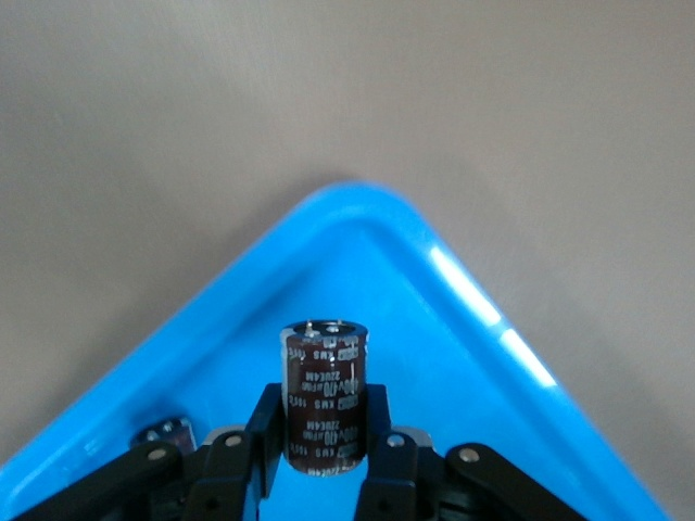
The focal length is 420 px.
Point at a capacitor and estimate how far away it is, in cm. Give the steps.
Location: (324, 352)
Edge pixels: (324, 320), (324, 475)
Apparent size = 475 - 320 = 155 px
Real size ≈ 5.1 cm
Distance from the camera = focal length · real size / apparent size = 420 · 5.1 / 155 = 13.8 cm
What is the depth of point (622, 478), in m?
0.204
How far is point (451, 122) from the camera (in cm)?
21.1
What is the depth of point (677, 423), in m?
0.239
